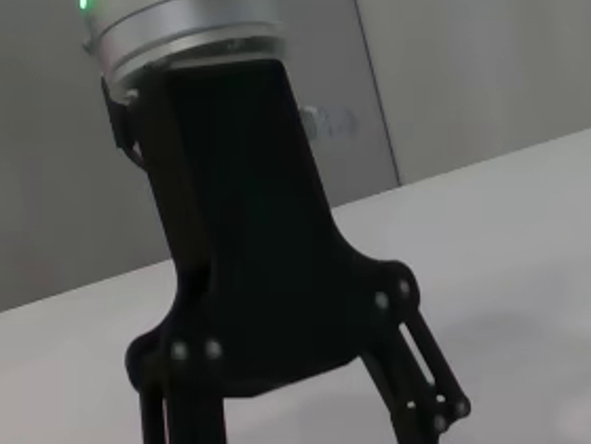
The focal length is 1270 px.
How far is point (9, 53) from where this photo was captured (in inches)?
67.43

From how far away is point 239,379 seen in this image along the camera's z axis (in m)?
0.326

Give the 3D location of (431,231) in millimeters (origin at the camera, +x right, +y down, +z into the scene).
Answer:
(76, 6, 716)

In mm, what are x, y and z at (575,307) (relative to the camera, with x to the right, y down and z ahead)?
(128, 40, 582)

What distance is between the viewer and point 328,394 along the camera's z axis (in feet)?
1.850

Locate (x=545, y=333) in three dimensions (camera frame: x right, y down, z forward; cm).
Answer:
(11.1, 5.0, 56.5)

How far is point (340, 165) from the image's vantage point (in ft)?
6.139

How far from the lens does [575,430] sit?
0.486 meters

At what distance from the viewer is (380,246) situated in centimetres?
71.3

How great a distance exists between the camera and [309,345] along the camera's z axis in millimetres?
336

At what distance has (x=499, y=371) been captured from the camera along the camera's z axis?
545 millimetres

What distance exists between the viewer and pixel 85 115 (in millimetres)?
1760
